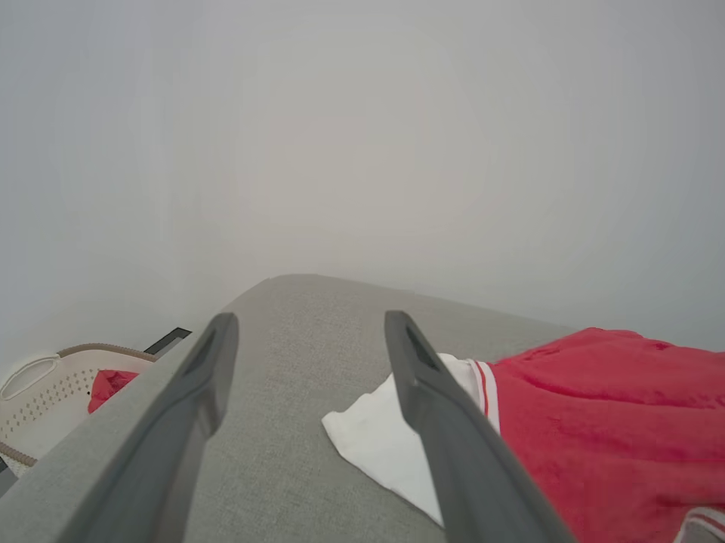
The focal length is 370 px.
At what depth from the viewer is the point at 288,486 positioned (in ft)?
0.771

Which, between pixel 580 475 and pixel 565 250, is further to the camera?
pixel 565 250

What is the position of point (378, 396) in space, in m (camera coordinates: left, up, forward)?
(-0.013, -0.102, 0.300)

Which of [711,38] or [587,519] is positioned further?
[711,38]

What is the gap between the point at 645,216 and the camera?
58.5cm

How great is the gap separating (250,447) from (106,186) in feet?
2.039

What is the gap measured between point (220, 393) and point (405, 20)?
627 millimetres

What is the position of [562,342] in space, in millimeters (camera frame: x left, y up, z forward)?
(-200, -72, 392)

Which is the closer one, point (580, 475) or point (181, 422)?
point (181, 422)

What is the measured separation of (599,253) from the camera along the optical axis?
619 mm

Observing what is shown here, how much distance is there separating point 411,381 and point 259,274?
2.464ft

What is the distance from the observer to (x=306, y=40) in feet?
1.951

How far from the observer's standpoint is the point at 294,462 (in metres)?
0.251

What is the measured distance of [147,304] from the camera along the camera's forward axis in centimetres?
81.9

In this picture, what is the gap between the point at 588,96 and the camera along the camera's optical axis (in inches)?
21.51

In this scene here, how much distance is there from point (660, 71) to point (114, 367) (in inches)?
38.92

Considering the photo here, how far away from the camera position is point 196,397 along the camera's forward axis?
0.072m

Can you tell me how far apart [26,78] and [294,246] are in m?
0.495

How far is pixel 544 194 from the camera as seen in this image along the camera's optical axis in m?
0.606

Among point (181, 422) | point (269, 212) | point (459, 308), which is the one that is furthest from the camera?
point (269, 212)

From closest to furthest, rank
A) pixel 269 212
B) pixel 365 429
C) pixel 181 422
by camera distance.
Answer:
pixel 181 422 → pixel 365 429 → pixel 269 212

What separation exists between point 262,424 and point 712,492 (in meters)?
0.290

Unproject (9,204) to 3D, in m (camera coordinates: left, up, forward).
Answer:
(0.525, 0.102, 0.482)
